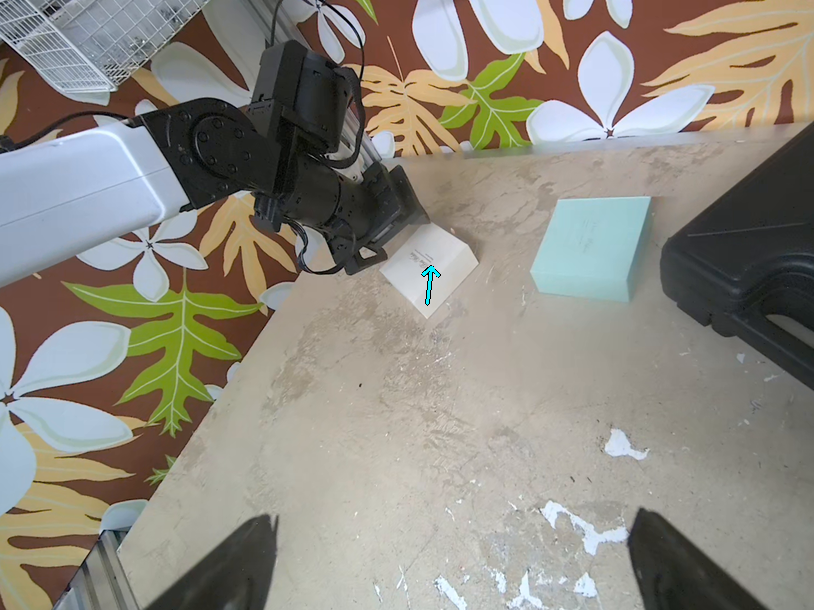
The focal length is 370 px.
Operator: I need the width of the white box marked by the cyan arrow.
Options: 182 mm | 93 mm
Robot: 93 mm
